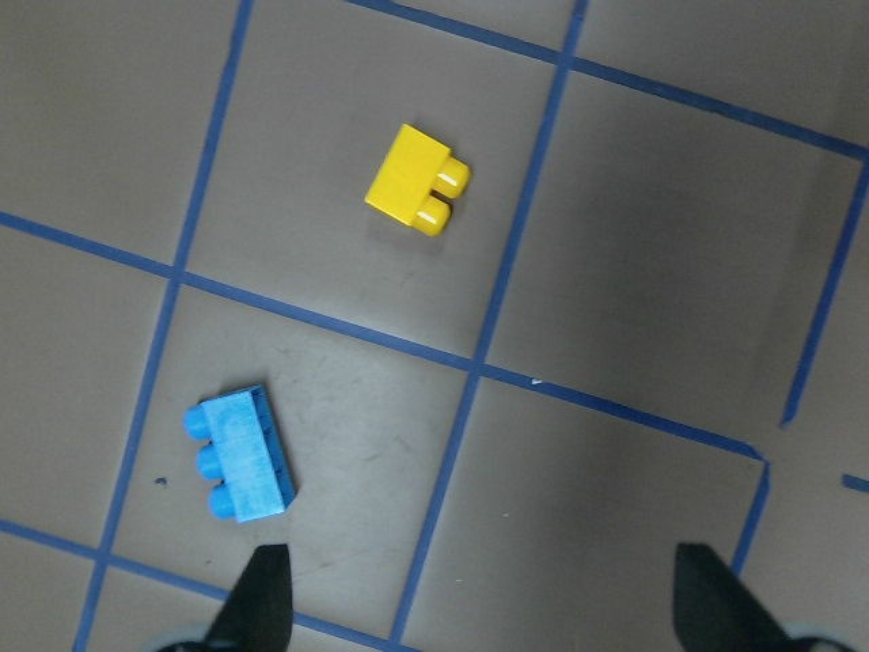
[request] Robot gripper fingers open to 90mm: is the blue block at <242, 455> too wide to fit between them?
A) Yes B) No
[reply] B
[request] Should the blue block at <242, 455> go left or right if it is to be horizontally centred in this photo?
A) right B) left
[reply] A
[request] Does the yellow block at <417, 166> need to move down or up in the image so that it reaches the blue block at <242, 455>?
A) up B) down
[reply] B
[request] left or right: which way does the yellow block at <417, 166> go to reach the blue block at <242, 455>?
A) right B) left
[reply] B
